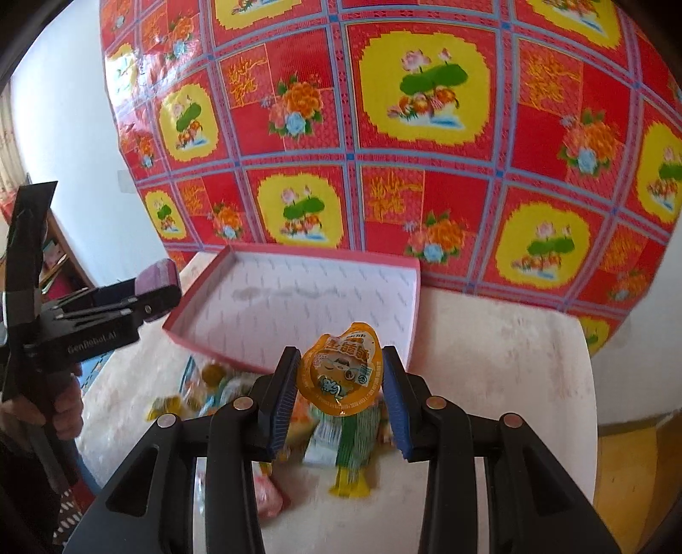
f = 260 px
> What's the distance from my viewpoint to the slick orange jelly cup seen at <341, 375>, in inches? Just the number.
4
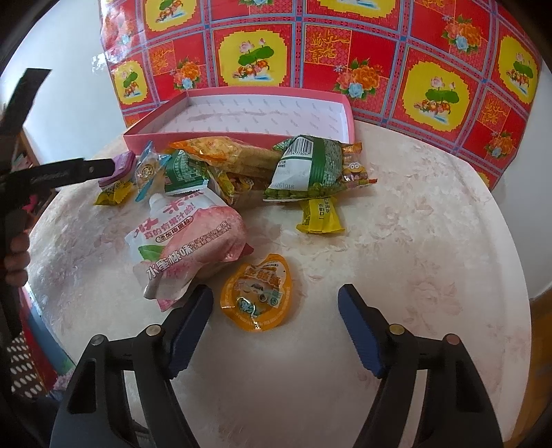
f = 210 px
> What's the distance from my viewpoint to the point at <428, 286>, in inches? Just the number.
5
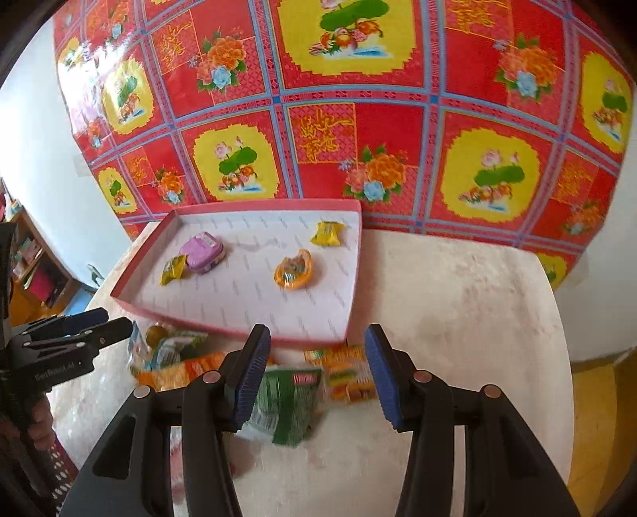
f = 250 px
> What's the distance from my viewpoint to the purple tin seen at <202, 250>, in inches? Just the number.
10
